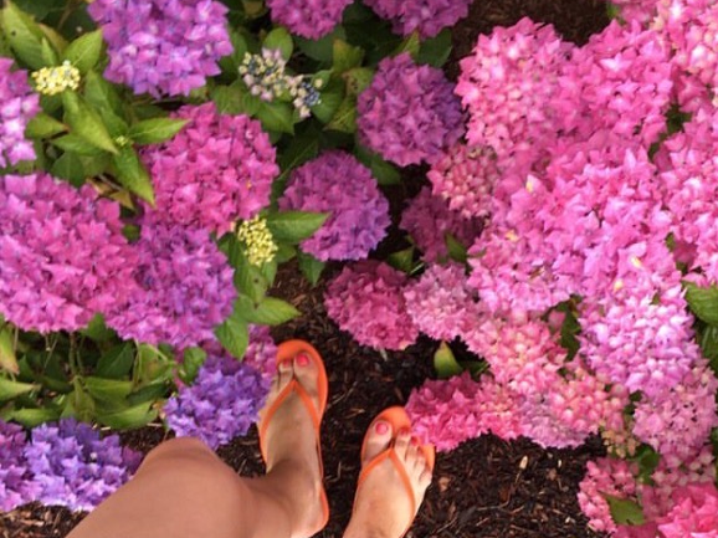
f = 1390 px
i need the depth for the spot at pixel 646,56
Report lengths in meters.
Answer: In camera coordinates, the spot at pixel 646,56 has a depth of 1.30 meters.
How far away does the purple hydrangea flower seen at 160,27 sit from the point where this was shot (meters)?
Answer: The purple hydrangea flower seen at 160,27 sits 1.32 meters from the camera.
Depth comparison between the spot at pixel 603,118 and the orange flip flop seen at 306,400: which is farther?
Answer: Between the spot at pixel 603,118 and the orange flip flop seen at 306,400, the greater distance from the camera belongs to the orange flip flop seen at 306,400.
